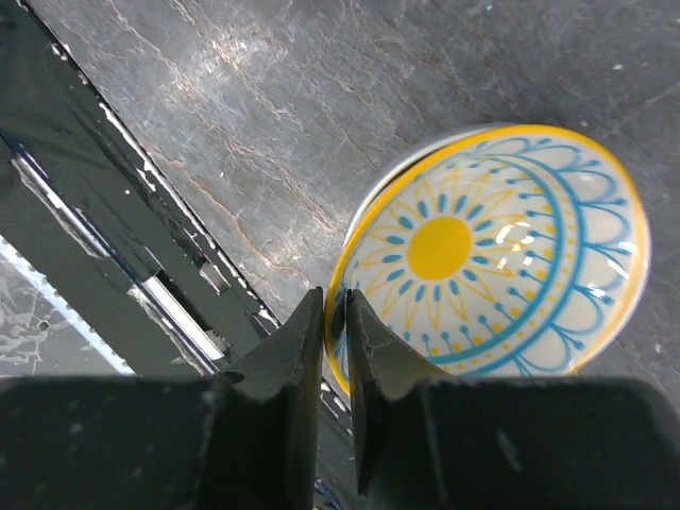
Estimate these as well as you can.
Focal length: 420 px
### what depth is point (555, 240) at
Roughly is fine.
7 in

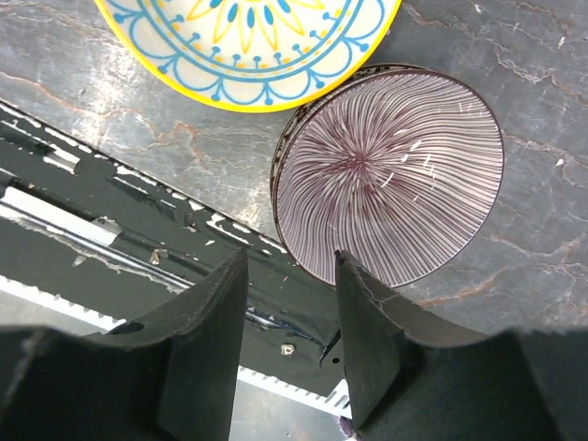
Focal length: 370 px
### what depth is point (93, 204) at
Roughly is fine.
9 in

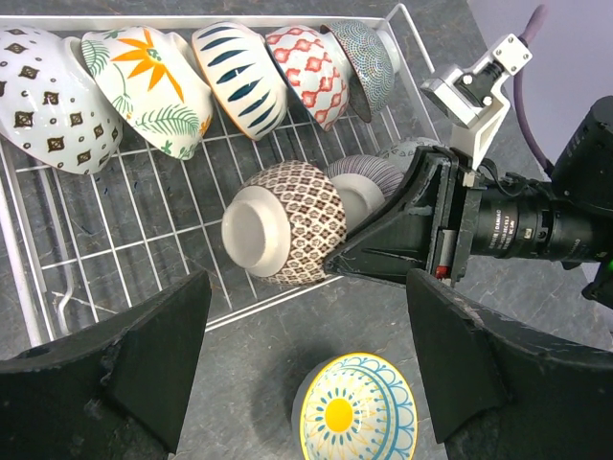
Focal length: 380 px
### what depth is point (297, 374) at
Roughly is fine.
16 in

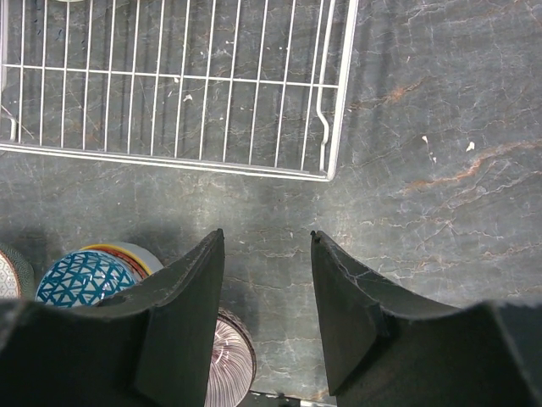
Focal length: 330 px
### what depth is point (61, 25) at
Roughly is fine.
15 in

